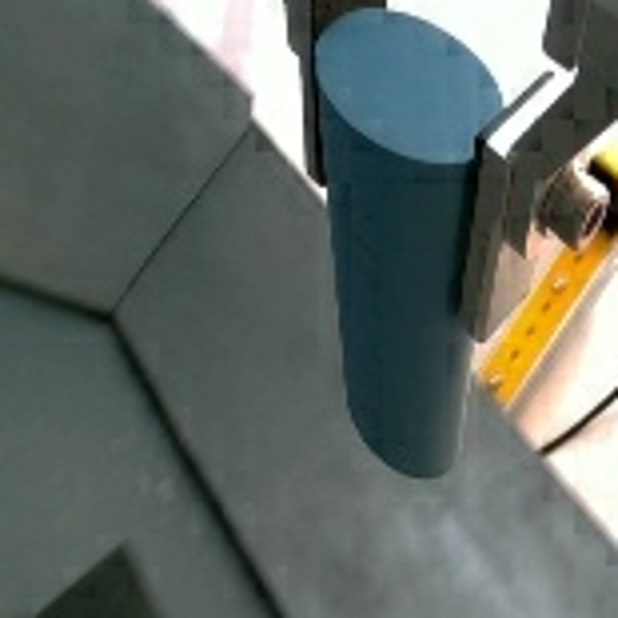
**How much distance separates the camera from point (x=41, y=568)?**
Depth: 28.7 cm.

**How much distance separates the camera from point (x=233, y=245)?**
Depth: 53.2 cm.

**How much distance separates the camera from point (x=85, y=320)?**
Depth: 47.5 cm.

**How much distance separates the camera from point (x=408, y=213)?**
Depth: 12.1 cm.

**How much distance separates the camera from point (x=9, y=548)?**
Depth: 28.3 cm.

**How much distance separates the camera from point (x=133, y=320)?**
Depth: 48.5 cm.

